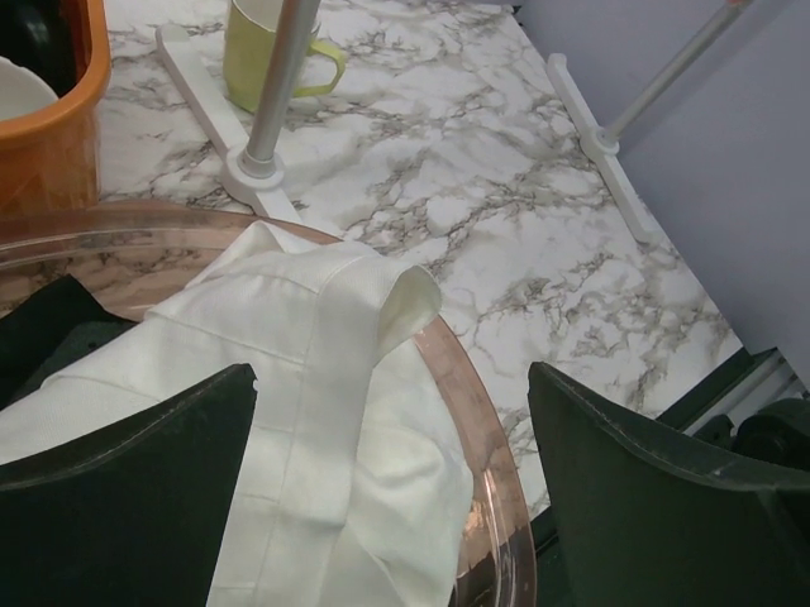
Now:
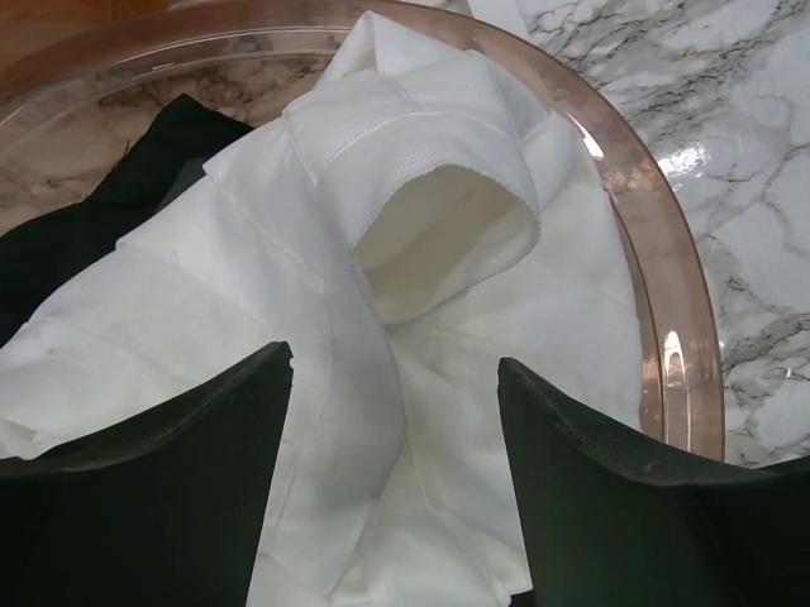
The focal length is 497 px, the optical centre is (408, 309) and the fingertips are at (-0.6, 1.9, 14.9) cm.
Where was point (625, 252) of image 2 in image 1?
[427, 365]
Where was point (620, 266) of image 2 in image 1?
[427, 373]
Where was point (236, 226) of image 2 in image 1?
[196, 345]
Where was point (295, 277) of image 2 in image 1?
[269, 366]
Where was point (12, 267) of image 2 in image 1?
out of view
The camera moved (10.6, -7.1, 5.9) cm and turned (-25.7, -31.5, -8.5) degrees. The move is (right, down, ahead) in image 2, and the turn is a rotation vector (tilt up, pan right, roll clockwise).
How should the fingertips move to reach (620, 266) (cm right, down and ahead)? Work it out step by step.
Match in image 1: (427, 373)
Lens distortion: small
Without the rotation = (427, 373) rotated by (25.7, 31.5, 8.5) degrees = (759, 156)
Shift in x = 759 − 620 = 139 px
Pixels from centre = 759 − 408 = 351 px
Depth = (focal length × move right − pixels from centre × move ahead) ÷ shift = (497 × 10.6 − 351 × 5.9) ÷ 139 = (5268.2 − 2070.9) ÷ 139 = 3197.3 ÷ 139 = 23.0 cm
Right of the camera = (x − centre x) × depth ÷ focal length = (620 − 408) × 23.0 ÷ 497 = 9.8 cm
Down from the camera = (y − centre y) × depth ÷ focal length = (266 − 309) × 23.0 ÷ 497 = -2.0 cm
From the fingertips = (right, down, depth) − fingertips = (9.8, -2.0, 23.0) − (-0.6, 1.9, 14.9) = (10.4, -3.9, 8.1) cm
Between the fingers? no
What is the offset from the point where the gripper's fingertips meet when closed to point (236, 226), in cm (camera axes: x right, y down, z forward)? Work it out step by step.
Match in image 1: (196, 345)
Lens distortion: small
Without the rotation = (196, 345) rotated by (25.7, 31.5, 8.5) degrees = (495, 101)
Shift in x = 495 − 236 = 259 px
Pixels from centre = 495 − 408 = 87 px
Depth = (focal length × move right − pixels from centre × move ahead) ÷ shift = (497 × 10.6 − 87 × 5.9) ÷ 259 = (5268.2 − 513.3) ÷ 259 = 4754.9 ÷ 259 = 18.4 cm
Right of the camera = (x − centre x) × depth ÷ focal length = (236 − 408) × 18.4 ÷ 497 = -6.4 cm
Down from the camera = (y − centre y) × depth ÷ focal length = (226 − 309) × 18.4 ÷ 497 = -3.1 cm
From the fingertips = (right, down, depth) − fingertips = (-6.4, -3.1, 18.4) − (-0.6, 1.9, 14.9) = (-5.8, -5.0, 3.5) cm
Between the fingers? no
